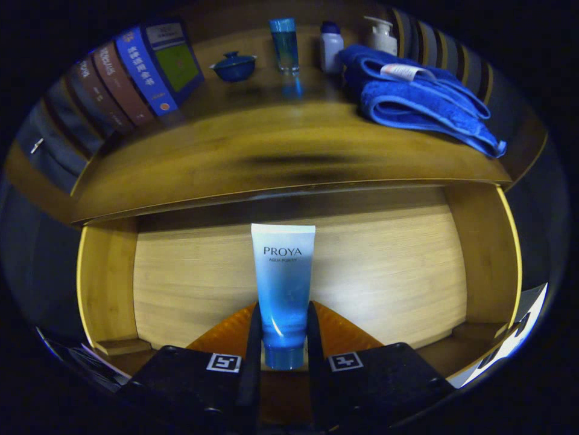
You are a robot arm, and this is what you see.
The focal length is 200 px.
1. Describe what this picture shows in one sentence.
A gripper holds a blue and white PROYA tube over an open wooden drawer, with books, a small blue lidded pot, a glass, bottles and a folded blue towel on the wooden surface behind it.
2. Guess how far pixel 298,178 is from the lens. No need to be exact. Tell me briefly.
The depth is 12 cm.
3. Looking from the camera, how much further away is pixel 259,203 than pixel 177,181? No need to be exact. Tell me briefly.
Looks like 10 cm.
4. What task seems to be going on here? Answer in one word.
Storing
